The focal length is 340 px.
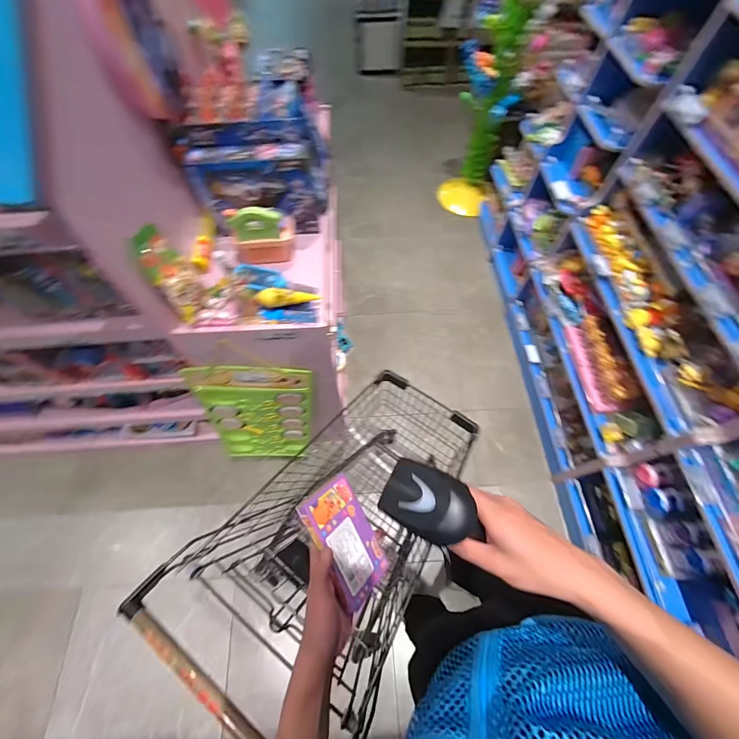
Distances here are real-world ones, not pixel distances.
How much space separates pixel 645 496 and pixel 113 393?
5.635ft

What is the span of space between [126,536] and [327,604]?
1.452 m

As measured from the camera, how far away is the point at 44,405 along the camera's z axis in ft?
4.017

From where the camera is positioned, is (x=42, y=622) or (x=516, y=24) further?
(x=516, y=24)

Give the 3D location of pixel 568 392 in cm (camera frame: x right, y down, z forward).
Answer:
(87.4, 10.3, 150.8)

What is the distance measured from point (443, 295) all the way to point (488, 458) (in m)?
0.945

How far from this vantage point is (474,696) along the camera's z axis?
0.321 m

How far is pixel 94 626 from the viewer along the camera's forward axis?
1.249 metres

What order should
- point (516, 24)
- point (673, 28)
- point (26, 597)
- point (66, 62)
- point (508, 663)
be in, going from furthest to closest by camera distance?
point (516, 24), point (26, 597), point (673, 28), point (66, 62), point (508, 663)

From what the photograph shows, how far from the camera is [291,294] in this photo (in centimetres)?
76.7

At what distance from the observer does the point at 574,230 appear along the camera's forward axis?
4.309 feet

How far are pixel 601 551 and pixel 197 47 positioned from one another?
198.7 cm

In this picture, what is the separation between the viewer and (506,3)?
1.485 metres

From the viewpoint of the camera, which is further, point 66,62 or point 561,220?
point 561,220

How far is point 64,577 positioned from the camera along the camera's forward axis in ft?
4.280

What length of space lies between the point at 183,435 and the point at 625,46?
211.8 centimetres

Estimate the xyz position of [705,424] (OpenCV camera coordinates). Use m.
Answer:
(0.905, 0.148, 0.925)

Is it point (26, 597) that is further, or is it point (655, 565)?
point (26, 597)

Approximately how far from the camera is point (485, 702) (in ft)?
1.030

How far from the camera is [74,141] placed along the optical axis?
523 mm

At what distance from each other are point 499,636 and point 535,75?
2406mm

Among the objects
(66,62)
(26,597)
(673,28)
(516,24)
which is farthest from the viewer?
(516,24)

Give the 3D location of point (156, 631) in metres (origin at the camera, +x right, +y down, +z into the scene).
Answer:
(-0.357, 0.439, 0.576)
